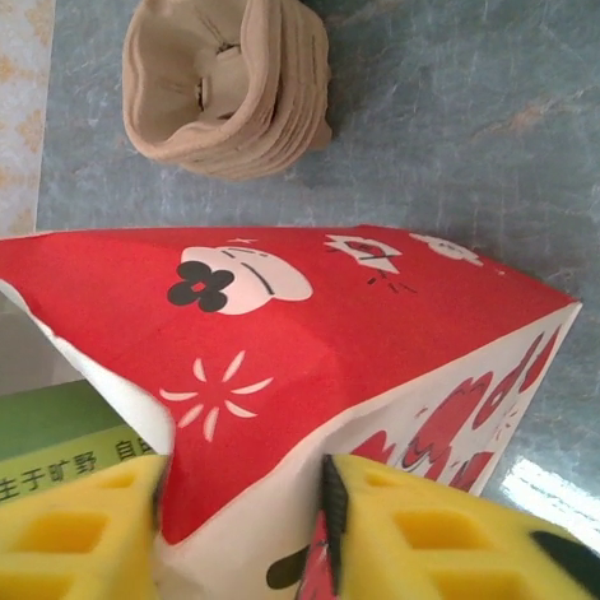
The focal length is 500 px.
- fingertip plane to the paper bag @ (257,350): 0.8 inches
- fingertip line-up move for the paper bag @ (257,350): right by 0.1 inches, up by 0.6 inches
